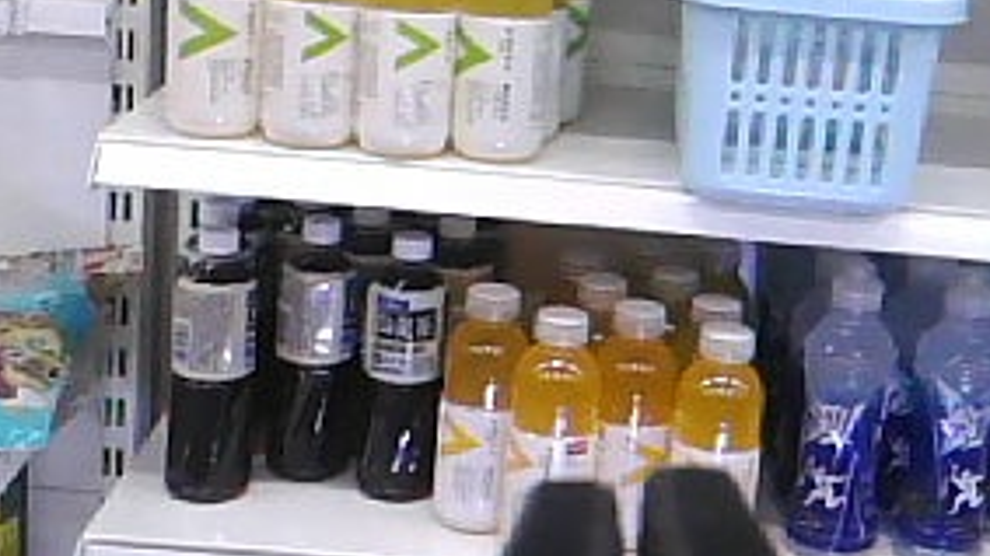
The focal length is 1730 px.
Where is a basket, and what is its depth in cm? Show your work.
Location: (806, 113)
Edge pixels: (679, 39), (940, 59)
Size in pixels = √((940 - 679)² + (59 - 39)²) = 262 px
Physical size ≈ 16.8 cm
Depth = focal length · physical size / size in pixels = 1730 · 16.8 / 262 = 110.9 cm
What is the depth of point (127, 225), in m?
1.522
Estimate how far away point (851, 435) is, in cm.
127.3
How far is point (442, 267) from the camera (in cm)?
134.3
